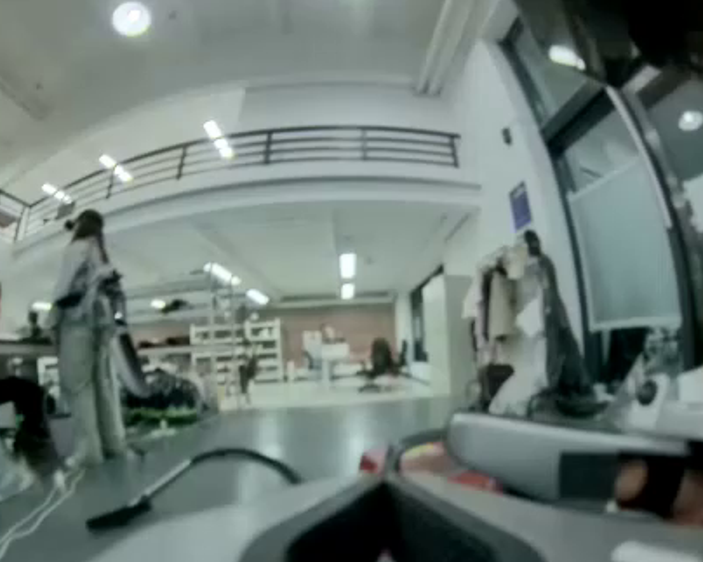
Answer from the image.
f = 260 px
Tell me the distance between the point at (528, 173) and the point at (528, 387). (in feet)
6.1

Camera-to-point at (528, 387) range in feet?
5.3

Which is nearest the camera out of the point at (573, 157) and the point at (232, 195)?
point at (573, 157)

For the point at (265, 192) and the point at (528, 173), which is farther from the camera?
point at (265, 192)

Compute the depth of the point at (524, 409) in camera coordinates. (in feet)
4.9

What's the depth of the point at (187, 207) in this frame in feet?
9.6

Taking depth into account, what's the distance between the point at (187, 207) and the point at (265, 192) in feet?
3.1

